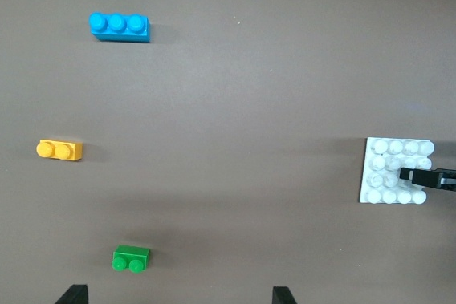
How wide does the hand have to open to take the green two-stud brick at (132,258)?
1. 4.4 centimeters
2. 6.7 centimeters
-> 2.
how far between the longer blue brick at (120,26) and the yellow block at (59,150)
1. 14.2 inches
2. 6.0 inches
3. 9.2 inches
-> 3.
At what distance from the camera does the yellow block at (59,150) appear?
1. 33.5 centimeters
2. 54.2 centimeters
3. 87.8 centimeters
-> 2.
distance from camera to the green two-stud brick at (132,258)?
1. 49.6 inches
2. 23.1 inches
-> 2.
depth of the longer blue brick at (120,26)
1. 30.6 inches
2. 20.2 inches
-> 2.
